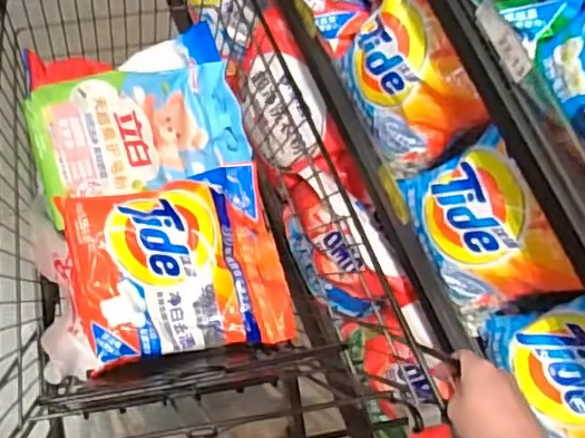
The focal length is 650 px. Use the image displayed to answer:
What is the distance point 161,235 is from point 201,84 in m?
0.270

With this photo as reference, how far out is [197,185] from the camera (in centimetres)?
90.5

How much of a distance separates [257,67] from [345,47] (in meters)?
0.256

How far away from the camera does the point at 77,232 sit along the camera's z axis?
0.843 m

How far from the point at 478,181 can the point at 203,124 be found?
0.398 metres

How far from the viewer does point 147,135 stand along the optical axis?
0.950 meters

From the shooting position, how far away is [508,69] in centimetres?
72.5

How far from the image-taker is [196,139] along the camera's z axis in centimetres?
98.6

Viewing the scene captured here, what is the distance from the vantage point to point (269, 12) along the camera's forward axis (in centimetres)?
123.7

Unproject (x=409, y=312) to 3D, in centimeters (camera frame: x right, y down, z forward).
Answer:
(17.9, 15.4, 108.5)

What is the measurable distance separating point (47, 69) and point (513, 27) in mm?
644

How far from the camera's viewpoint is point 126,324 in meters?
0.812

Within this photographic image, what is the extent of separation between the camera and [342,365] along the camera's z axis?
4.110ft

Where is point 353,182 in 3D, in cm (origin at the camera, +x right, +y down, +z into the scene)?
(9.7, -6.0, 117.2)

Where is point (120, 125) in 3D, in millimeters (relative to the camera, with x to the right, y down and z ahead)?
(-253, -136, 924)

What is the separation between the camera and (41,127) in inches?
34.06

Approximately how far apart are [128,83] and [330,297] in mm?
554
